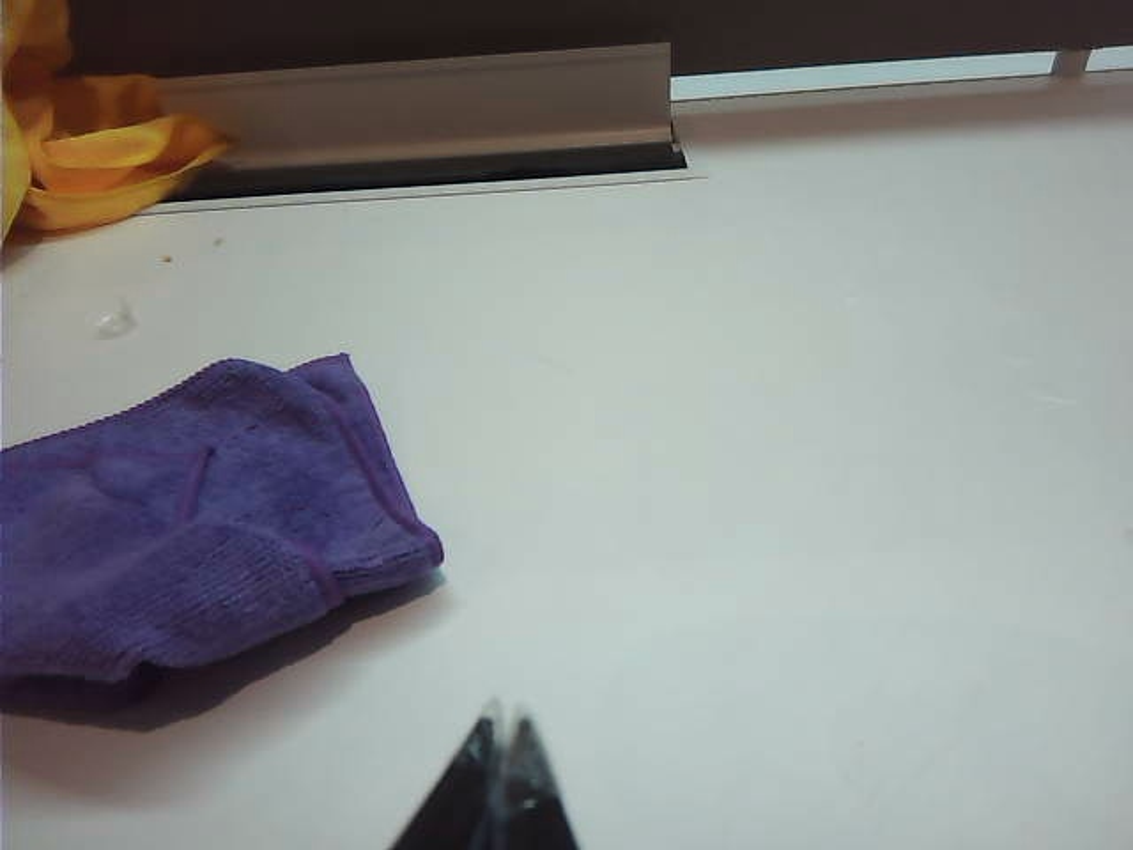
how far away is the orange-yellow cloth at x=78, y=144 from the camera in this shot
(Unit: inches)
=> about 20.1 inches
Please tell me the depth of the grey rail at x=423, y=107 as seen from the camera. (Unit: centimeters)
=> about 58.0 centimeters
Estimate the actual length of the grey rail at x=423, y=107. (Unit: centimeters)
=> about 32.4 centimeters
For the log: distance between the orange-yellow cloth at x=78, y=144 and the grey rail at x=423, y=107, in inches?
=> about 8.7 inches
